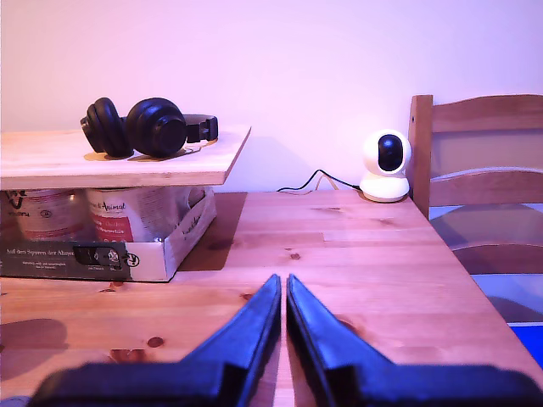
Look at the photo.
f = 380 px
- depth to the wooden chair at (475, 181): 29.8 inches
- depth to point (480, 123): 28.1 inches
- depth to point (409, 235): 21.6 inches
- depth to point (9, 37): 25.2 inches
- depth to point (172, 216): 19.9 inches
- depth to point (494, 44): 26.6 inches
